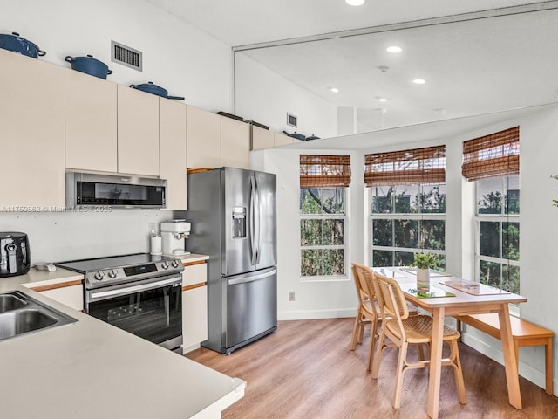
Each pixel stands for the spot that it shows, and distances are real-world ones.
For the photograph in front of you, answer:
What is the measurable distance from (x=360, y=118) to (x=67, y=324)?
3.12 m

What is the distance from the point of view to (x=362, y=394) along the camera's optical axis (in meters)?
2.70

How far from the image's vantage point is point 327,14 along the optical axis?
11.6 ft

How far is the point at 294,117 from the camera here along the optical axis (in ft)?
15.5

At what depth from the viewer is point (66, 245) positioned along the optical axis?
3.02m

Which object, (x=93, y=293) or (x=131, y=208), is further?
(x=131, y=208)

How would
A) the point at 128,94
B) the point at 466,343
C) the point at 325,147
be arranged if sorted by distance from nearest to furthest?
the point at 128,94 → the point at 466,343 → the point at 325,147

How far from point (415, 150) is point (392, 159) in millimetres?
288

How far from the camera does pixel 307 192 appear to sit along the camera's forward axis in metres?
4.70

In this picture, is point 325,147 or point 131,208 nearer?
point 131,208

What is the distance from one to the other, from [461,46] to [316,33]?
1.43 metres

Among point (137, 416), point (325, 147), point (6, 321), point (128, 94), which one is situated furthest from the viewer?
point (325, 147)

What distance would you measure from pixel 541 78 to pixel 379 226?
2.34m

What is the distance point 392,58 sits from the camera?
3477mm

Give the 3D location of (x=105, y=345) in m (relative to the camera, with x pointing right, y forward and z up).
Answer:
(-0.59, 1.26, -0.46)

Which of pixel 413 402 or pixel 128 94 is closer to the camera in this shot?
pixel 413 402

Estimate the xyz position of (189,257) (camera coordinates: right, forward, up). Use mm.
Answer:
(-818, 3414, -443)

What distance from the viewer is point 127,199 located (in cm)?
311

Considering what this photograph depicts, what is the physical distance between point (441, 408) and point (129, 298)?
235 cm

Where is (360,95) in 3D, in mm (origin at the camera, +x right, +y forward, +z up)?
(807, 3693, 1127)

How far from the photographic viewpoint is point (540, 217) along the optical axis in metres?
2.89

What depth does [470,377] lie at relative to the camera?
2.97 m

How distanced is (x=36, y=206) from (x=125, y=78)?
1.48m
